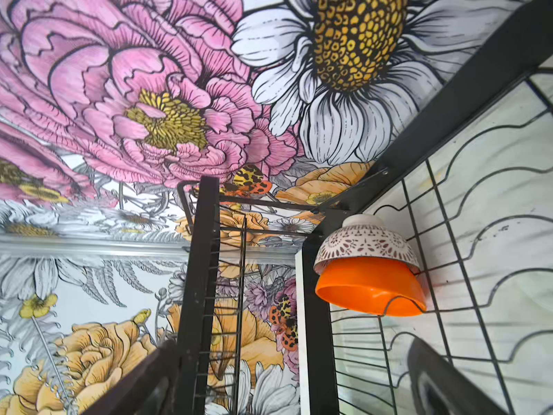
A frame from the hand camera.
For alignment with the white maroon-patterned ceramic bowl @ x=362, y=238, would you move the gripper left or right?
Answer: Right.
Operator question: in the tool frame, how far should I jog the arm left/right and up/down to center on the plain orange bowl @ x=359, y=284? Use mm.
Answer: 63 mm to the right / 55 mm down.
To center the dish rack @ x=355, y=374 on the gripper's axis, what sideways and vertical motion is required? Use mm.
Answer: 96 mm to the right / 257 mm down.
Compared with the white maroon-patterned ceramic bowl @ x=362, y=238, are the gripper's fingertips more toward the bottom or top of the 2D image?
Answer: Bottom.
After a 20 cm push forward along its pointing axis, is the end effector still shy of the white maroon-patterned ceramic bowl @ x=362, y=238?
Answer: Nope.
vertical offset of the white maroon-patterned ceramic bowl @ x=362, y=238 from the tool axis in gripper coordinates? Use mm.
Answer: 30 mm down.
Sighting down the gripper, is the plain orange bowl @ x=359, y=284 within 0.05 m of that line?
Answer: Nope.
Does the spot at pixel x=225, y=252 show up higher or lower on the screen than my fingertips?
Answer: Higher.
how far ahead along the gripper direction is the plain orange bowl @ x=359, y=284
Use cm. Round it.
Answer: About 10 cm.
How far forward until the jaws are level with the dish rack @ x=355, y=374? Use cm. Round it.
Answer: About 15 cm.
